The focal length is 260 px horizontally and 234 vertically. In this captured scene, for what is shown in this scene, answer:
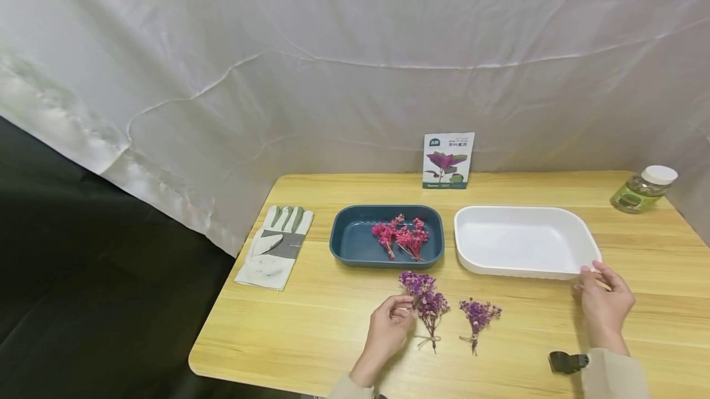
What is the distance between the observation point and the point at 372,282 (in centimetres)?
59.6

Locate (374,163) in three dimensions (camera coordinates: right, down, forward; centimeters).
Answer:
(6.4, -12.1, 80.5)

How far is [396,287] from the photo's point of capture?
58.2cm

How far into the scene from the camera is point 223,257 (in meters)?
0.634

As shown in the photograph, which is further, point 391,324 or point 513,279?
point 513,279

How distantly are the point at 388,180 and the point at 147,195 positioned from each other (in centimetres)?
58.4

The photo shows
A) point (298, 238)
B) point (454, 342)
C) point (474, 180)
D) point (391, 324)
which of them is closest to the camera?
point (391, 324)

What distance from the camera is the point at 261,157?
2.461 feet

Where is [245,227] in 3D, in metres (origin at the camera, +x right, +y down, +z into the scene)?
(-0.298, 0.086, 0.724)

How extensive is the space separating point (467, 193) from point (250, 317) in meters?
0.635

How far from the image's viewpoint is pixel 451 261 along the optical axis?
58.5cm

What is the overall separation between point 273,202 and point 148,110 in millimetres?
403

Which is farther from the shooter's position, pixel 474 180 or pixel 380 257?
pixel 474 180

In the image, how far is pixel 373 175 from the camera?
82.7 centimetres

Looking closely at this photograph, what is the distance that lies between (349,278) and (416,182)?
1.202 ft

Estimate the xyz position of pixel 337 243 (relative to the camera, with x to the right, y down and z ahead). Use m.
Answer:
(-0.041, 0.122, 0.659)

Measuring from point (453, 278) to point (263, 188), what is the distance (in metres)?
0.585

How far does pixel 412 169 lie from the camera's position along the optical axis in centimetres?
80.2

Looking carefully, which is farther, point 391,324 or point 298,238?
point 298,238

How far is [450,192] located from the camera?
732 millimetres

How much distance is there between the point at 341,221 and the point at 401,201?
17.3 centimetres

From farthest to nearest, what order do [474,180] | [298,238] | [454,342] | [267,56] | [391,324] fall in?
[474,180], [298,238], [267,56], [454,342], [391,324]

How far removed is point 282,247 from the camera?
68.3 centimetres
